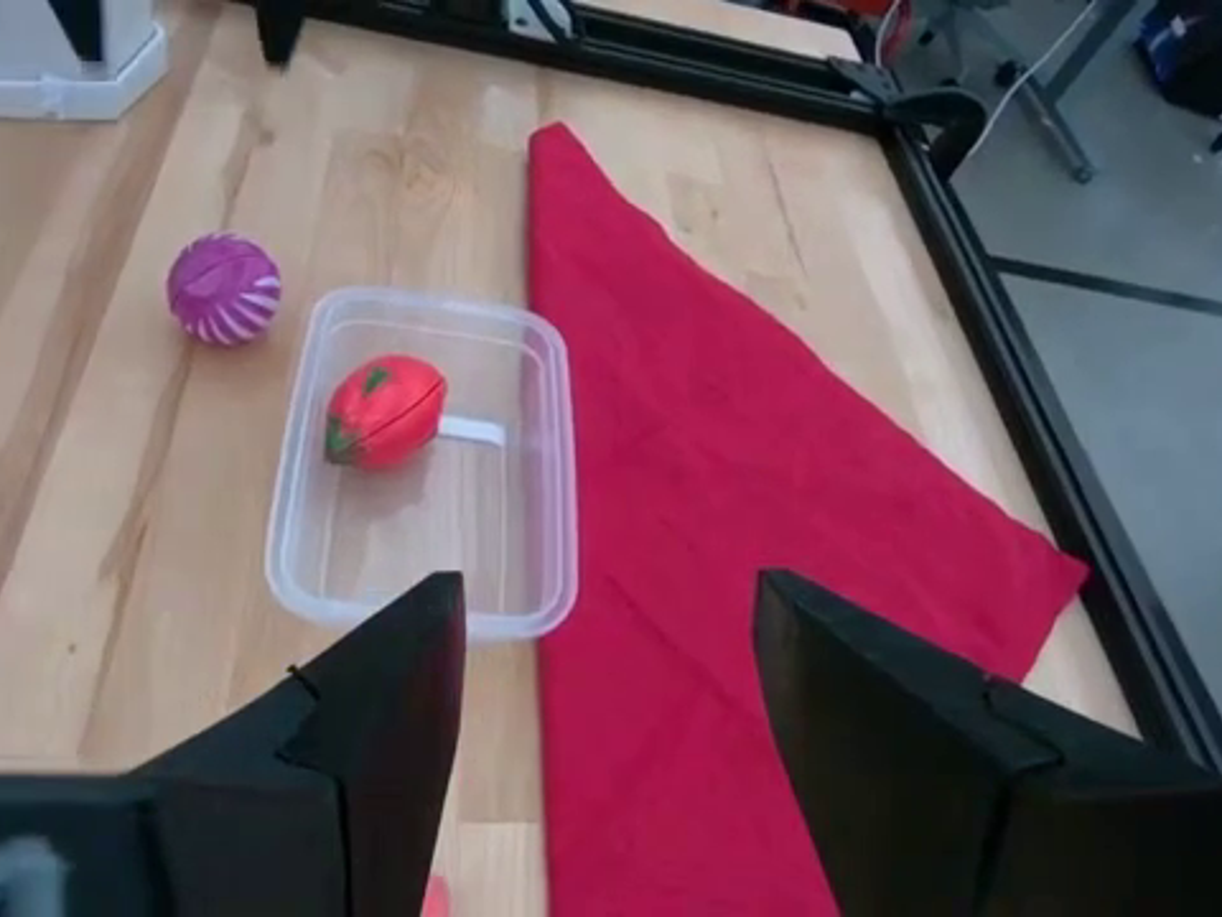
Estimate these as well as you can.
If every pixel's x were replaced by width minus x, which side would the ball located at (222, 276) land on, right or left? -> right
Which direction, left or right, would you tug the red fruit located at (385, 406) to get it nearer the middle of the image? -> right
